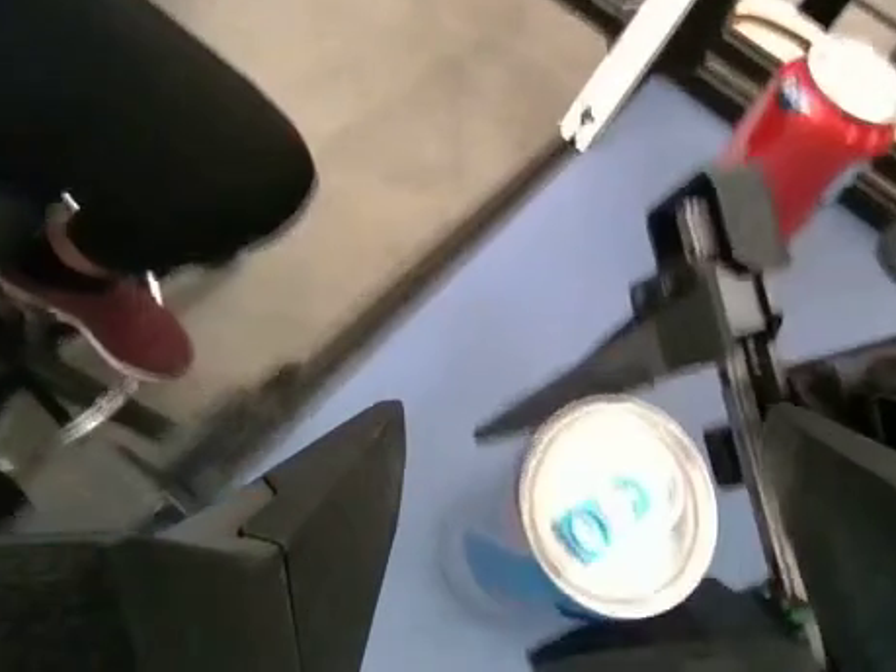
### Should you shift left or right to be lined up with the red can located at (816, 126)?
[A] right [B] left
A

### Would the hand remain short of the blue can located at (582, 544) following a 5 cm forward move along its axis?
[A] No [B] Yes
A

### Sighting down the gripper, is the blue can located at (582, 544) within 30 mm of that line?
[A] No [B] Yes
A

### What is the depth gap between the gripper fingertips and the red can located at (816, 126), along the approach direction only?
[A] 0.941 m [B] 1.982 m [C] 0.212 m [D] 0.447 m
C

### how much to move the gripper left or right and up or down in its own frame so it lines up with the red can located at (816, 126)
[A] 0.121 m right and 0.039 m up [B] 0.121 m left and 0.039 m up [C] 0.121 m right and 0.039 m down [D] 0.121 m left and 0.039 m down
A

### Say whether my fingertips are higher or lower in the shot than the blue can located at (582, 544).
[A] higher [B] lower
A

